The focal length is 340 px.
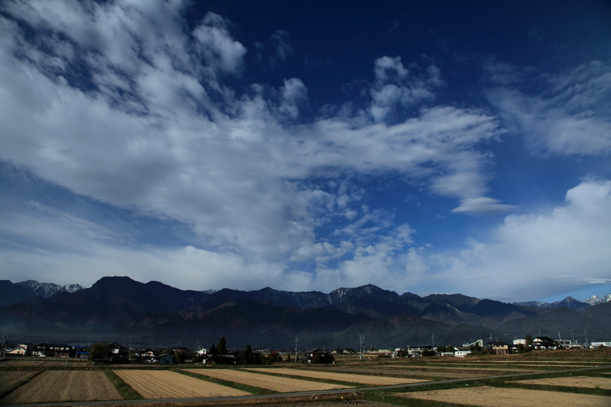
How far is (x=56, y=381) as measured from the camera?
54469mm

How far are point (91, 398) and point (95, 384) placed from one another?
658 inches

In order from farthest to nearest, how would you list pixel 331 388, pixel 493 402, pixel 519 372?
pixel 519 372
pixel 331 388
pixel 493 402

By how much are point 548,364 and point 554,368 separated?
32.9 ft

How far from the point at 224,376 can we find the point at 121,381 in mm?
18412

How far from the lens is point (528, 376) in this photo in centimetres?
5159

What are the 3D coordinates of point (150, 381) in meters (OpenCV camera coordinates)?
(-25.91, 29.69, 56.31)

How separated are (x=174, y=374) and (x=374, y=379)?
4385cm

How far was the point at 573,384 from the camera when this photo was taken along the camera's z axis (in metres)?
41.4

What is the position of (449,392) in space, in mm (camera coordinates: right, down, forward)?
(16917, 22171, 39656)

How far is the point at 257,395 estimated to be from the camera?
40.7m

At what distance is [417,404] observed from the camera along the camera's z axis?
108 feet

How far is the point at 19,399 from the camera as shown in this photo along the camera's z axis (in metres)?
37.0

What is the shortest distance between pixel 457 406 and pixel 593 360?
247ft

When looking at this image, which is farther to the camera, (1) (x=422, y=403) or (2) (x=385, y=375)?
(2) (x=385, y=375)

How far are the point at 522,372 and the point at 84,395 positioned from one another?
66269 millimetres

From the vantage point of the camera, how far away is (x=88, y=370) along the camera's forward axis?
262 feet

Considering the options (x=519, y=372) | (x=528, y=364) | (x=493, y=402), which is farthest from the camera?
(x=528, y=364)

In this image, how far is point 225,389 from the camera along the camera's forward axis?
47250 mm

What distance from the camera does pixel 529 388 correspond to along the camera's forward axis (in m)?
41.2

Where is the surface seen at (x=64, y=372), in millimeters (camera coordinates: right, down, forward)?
(-51096, 35900, 71688)

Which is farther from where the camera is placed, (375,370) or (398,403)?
(375,370)

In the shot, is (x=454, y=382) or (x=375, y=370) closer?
(x=454, y=382)
